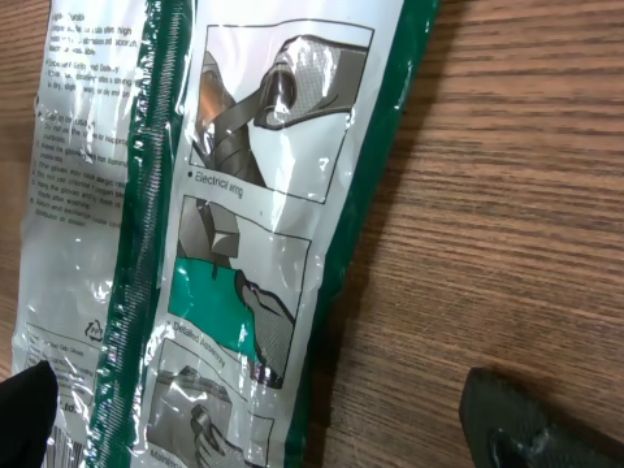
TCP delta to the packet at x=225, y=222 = 0.009 meters left / 0.026 meters up / 0.033 meters forward.
